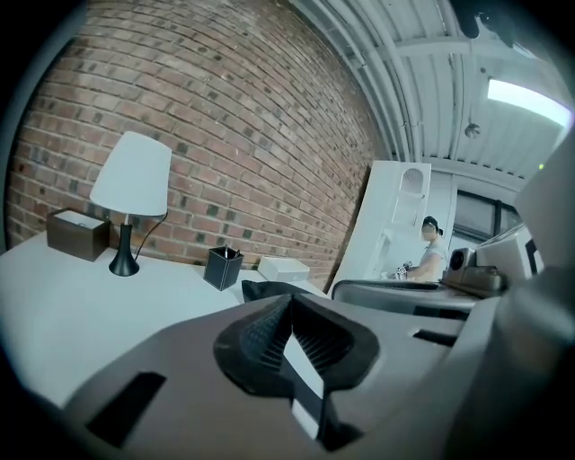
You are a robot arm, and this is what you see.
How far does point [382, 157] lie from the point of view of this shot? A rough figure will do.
1.48 m
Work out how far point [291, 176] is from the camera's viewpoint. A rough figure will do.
0.69 m
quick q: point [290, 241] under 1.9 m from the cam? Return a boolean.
true
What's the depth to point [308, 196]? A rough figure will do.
0.81 m
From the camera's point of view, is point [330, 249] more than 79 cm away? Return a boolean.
true
